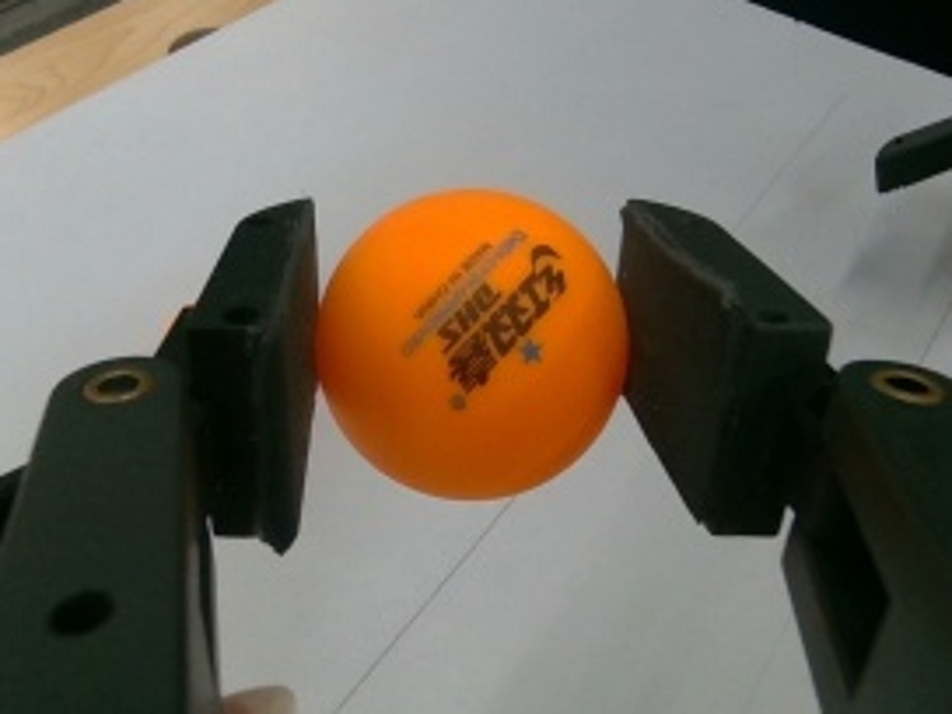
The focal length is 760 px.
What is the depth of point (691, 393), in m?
0.09
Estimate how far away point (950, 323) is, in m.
0.32
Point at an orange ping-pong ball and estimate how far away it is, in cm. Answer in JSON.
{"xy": [474, 313], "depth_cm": 10.0}
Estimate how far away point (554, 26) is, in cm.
46.1
